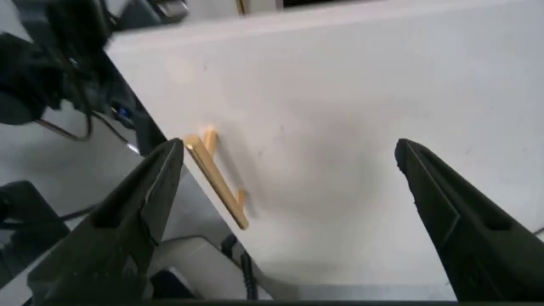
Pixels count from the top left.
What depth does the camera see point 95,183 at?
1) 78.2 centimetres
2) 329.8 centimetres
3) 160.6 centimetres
1)
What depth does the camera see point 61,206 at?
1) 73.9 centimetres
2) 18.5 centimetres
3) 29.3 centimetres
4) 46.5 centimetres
1)
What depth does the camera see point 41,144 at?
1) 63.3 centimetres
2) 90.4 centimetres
1)
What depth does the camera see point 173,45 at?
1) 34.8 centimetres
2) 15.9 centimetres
2)
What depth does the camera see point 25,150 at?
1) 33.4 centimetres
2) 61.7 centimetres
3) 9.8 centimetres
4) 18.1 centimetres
2)
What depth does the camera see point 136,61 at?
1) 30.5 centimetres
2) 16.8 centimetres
2)
